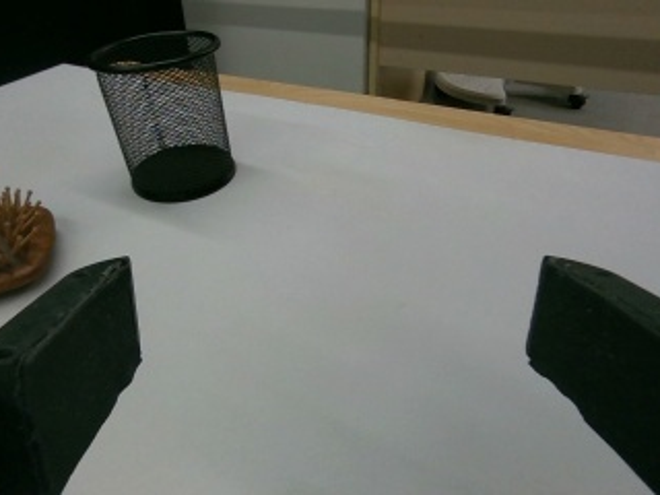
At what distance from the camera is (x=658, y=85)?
118.8 centimetres

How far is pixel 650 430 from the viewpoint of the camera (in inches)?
2.92

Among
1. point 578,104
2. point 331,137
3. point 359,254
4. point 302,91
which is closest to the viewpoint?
point 359,254

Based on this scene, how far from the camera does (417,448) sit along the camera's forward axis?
176 millimetres

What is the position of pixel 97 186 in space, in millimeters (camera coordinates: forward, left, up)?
(341, 184, 48)

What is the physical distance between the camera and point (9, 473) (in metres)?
0.059

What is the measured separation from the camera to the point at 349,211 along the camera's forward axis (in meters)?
0.307

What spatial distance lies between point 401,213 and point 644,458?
235 mm

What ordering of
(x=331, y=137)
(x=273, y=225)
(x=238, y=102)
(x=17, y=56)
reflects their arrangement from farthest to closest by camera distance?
1. (x=17, y=56)
2. (x=238, y=102)
3. (x=331, y=137)
4. (x=273, y=225)

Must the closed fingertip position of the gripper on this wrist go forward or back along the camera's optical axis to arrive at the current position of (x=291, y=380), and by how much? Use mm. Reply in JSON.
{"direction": "forward", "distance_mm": 88}

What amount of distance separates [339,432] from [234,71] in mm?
1722

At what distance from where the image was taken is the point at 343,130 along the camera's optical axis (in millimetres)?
407

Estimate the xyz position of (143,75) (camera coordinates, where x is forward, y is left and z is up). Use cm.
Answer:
(26.5, 11.4, 10.5)

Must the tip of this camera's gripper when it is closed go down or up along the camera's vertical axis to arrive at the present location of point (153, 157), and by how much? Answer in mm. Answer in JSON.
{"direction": "up", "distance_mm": 68}

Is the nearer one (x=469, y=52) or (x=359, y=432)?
(x=359, y=432)

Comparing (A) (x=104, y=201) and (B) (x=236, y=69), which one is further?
(B) (x=236, y=69)

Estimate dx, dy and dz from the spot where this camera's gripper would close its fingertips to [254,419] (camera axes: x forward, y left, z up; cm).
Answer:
(7.3, 3.1, -6.6)

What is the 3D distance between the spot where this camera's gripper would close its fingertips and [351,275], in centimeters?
14.4

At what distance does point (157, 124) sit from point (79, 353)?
0.249 metres

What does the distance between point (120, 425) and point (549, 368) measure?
0.167 m

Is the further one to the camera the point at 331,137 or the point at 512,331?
the point at 331,137

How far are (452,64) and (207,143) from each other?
4.129 feet

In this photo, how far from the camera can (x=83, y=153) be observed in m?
0.388

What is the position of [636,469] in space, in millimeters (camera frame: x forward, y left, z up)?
(78, -50, -37)

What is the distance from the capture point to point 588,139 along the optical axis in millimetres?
426

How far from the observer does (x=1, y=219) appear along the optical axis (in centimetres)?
26.5

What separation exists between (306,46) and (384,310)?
4.794 ft
